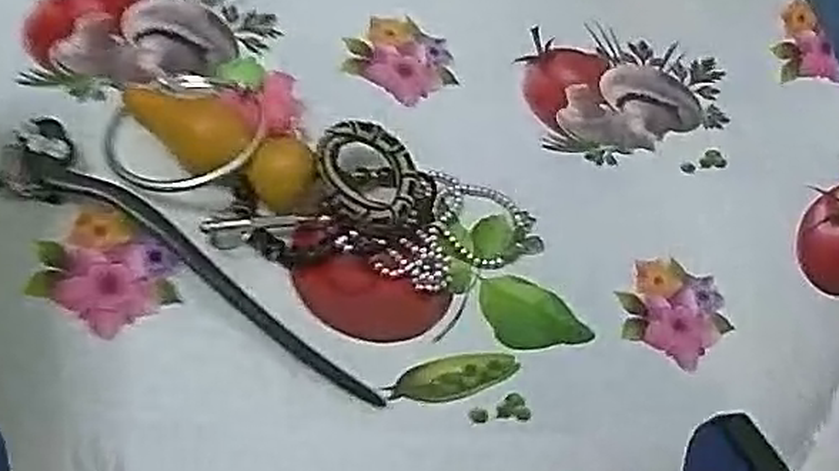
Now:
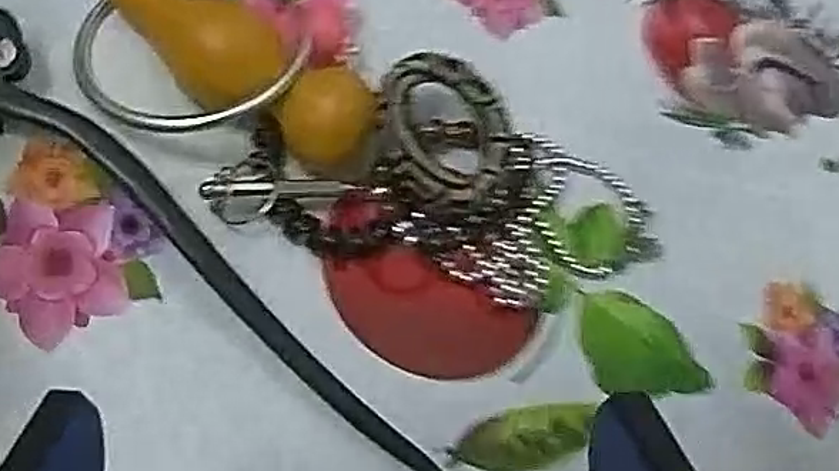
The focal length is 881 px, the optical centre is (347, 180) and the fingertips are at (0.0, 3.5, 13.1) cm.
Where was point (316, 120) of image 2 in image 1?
[274, 175]
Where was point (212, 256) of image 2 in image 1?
[215, 272]
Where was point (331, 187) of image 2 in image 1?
[290, 220]
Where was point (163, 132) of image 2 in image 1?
[171, 192]
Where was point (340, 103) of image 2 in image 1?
[290, 162]
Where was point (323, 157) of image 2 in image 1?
[282, 200]
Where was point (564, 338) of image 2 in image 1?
[470, 310]
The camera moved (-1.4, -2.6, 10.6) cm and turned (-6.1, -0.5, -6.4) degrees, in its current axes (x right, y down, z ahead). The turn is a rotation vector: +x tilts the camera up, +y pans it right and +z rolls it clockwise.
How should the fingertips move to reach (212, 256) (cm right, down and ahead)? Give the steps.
Same point in image 1: (215, 272)
Lens distortion: small
Corrected for the turn = (215, 272) rotated by (6.1, 0.5, 6.4) degrees = (219, 163)
Parallax in y = 163 - 256 = -93 px
Pixels from centre = 163 - 180 = -17 px
Depth = (focal length × move down - pixels from centre × move ahead) / parallax = (881 × (-2.6) - (-17) × 10.6) / (-93) = (-2290.6 - (-180.2)) / (-93) = -2110.4 / (-93) = 22.7 cm
Right of the camera = (x - centre x) × depth / focal length = (212 - 347) × 22.7 / 881 = -3.5 cm
Down from the camera = (y - centre y) × depth / focal length = (256 - 180) × 22.7 / 881 = 2.0 cm
From the fingertips = (right, down, depth) - fingertips = (-3.5, 2.0, 22.7) - (0.0, 3.5, 13.1) = (-3.5, -1.5, 9.6) cm
Between the fingers? no
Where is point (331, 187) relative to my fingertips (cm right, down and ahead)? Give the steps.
Same point in image 1: (290, 220)
Lens distortion: small
Corrected for the turn = (290, 220) rotated by (6.1, 0.5, 6.4) degrees = (299, 120)
Parallax in y = 120 - 187 = -67 px
Pixels from centre = 120 - 180 = -60 px
Depth = (focal length × move down - pixels from centre × move ahead) / parallax = (881 × (-2.6) - (-60) × 10.6) / (-67) = (-2290.6 - (-636)) / (-67) = -1654.6 / (-67) = 24.7 cm
Right of the camera = (x - centre x) × depth / focal length = (331 - 347) × 24.7 / 881 = -0.4 cm
Down from the camera = (y - centre y) × depth / focal length = (187 - 180) × 24.7 / 881 = 0.2 cm
From the fingertips = (right, down, depth) - fingertips = (-0.4, 0.2, 24.7) - (0.0, 3.5, 13.1) = (-0.4, -3.3, 11.6) cm
Between the fingers? no
